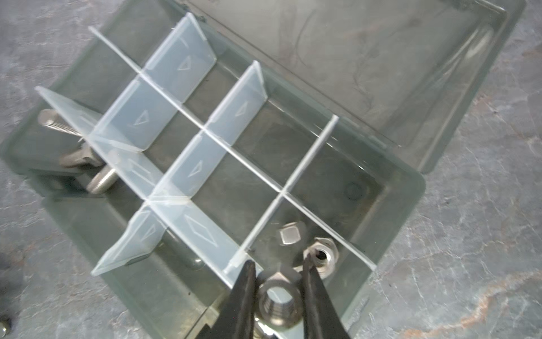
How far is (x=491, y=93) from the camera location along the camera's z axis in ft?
0.59

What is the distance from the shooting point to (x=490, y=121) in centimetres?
17.8

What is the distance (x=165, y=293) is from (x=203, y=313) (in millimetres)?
38

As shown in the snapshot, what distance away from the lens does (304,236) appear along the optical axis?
0.18 m

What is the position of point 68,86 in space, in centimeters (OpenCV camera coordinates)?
(-19.7, -7.0, 18.2)

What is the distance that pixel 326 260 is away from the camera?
0.520 ft

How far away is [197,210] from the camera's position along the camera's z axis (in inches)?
7.36

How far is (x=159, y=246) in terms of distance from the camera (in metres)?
0.19

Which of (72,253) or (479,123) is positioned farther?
(72,253)

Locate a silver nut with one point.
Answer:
[278,300]

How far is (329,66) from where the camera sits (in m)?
0.20

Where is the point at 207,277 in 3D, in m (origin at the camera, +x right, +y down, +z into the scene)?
(-0.065, 0.100, 0.182)

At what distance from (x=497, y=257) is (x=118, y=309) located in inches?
13.68

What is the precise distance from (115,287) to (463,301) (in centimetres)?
27.7

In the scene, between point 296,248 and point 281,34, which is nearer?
point 296,248

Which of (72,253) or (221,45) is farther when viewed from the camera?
(72,253)

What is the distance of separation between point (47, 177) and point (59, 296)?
0.12m

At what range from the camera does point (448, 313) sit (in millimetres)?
158
